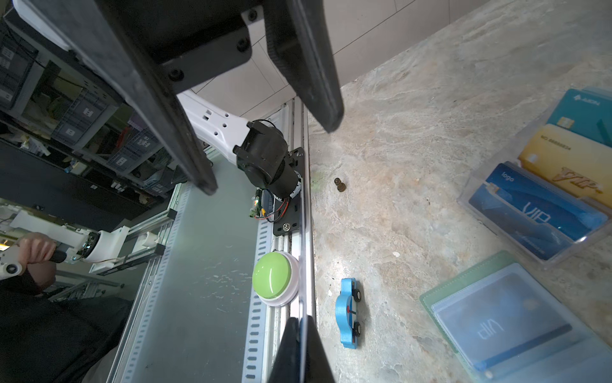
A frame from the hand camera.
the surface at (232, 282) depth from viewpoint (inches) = 17.4
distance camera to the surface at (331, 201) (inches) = 15.7
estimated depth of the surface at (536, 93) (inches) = 11.4
